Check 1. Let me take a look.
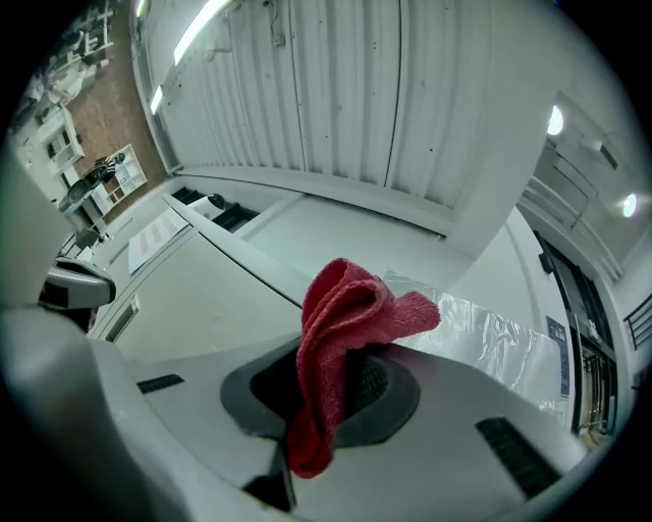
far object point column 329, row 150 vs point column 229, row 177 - point column 229, row 177
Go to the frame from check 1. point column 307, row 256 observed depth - 80.1 centimetres
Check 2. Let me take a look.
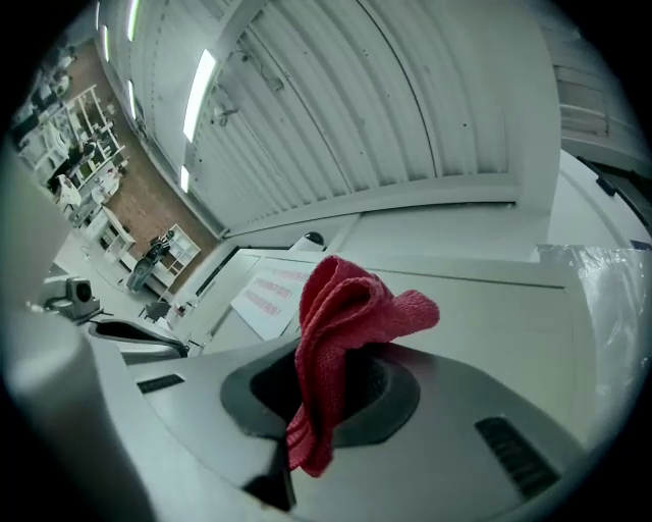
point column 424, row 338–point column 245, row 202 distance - 305.8 centimetres
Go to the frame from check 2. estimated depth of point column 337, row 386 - 7.3 centimetres
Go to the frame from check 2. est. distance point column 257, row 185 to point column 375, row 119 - 176.2 centimetres
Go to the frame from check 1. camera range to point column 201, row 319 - 12.4 centimetres
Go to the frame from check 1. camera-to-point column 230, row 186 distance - 167.7 centimetres
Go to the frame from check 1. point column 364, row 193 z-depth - 97.3 centimetres
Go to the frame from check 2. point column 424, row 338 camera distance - 11.5 centimetres
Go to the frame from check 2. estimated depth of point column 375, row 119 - 79.1 centimetres
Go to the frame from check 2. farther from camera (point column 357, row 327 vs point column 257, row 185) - point column 257, row 185
